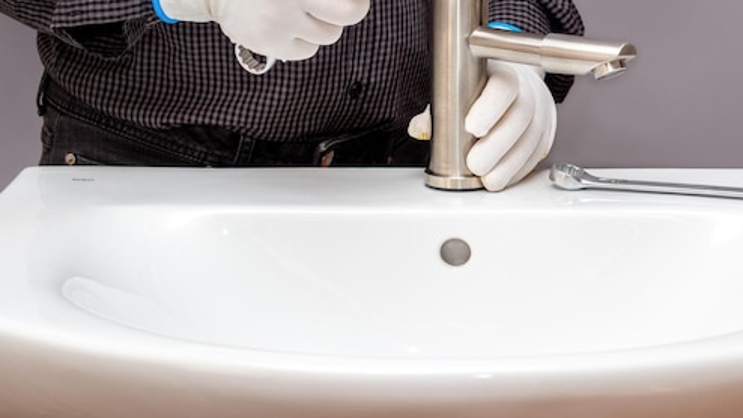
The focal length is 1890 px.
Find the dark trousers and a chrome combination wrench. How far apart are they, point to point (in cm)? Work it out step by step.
Dark trousers: at (203, 143), depth: about 144.7 cm
Chrome combination wrench: at (600, 182), depth: about 133.7 cm
Gap in the image plane: about 29.8 cm
Depth gap = 144.7 - 133.7 = 11.0 cm
Straight-line distance = sqrt(gap in the image plane^2 + depth gap^2) = sqrt(29.8^2 + 11.0^2) = 31.8 cm
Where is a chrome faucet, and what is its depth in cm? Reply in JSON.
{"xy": [474, 51], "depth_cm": 130.6}
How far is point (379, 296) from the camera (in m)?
1.297
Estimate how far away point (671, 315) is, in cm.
126.5
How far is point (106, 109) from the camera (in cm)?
143.5
